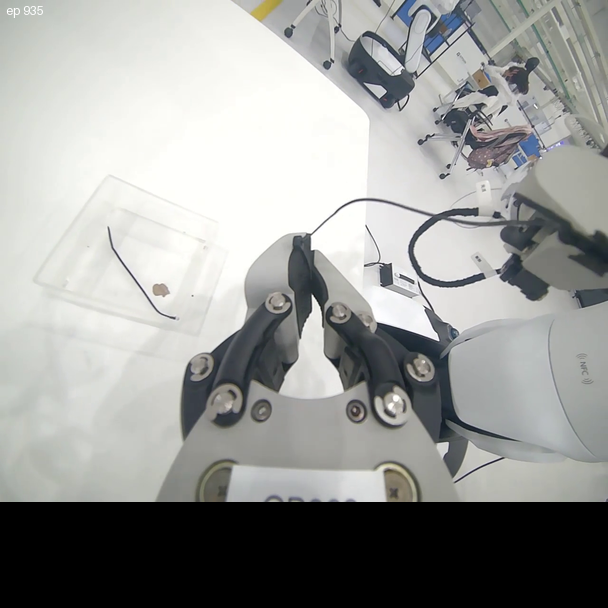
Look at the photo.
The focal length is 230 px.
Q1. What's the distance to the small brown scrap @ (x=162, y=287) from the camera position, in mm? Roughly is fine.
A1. About 200 millimetres

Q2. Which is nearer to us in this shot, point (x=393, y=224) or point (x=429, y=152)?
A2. Point (x=393, y=224)

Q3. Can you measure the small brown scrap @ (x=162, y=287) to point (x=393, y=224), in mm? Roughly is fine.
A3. About 1687 millimetres

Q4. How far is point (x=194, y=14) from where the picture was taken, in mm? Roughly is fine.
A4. About 345 millimetres

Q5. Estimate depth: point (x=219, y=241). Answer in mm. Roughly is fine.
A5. About 245 millimetres

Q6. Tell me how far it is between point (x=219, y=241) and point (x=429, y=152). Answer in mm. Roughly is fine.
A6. About 3007 millimetres

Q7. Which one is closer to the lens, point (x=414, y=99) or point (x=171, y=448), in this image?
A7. Point (x=171, y=448)

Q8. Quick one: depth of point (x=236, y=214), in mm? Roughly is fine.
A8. About 268 millimetres

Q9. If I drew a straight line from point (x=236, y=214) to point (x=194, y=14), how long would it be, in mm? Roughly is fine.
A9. About 371 millimetres

